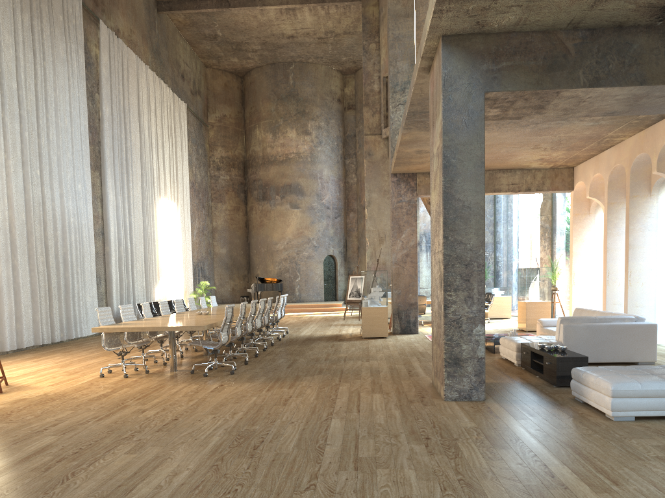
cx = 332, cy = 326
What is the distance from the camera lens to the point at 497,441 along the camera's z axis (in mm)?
4630

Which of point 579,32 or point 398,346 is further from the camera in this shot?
point 398,346

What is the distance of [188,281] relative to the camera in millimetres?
23049

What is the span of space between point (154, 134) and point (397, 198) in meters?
10.4

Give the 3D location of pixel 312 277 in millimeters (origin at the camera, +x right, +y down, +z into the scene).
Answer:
(-953, -2323, 27463)

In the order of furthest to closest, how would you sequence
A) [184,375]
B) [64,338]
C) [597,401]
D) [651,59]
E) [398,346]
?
[64,338]
[398,346]
[184,375]
[651,59]
[597,401]

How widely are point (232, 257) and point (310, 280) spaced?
4.12 meters

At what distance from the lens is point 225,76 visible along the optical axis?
27.6m

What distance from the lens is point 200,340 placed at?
8.22m

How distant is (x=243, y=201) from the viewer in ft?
94.2

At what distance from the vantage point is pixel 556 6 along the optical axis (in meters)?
5.35

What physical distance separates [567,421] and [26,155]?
11911mm

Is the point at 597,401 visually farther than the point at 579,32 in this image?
No

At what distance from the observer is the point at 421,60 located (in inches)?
259

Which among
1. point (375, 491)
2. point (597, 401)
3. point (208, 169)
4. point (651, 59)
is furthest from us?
point (208, 169)

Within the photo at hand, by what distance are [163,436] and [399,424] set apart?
6.97 feet

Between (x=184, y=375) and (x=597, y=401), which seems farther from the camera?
(x=184, y=375)

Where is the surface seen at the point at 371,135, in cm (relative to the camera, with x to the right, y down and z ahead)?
(138, -683, 2040)

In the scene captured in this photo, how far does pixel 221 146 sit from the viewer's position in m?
27.6

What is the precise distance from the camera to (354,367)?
8720mm

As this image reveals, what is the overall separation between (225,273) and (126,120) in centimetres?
1142

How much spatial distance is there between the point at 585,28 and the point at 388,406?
4.38 m

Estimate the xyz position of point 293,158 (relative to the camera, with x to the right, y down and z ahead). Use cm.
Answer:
(-182, -791, 2691)
